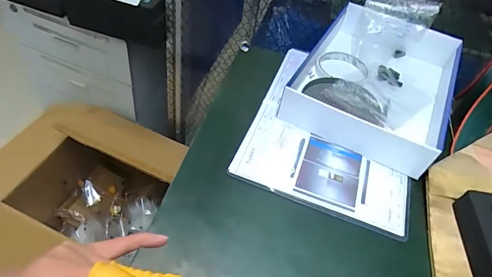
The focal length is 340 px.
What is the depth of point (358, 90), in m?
0.49
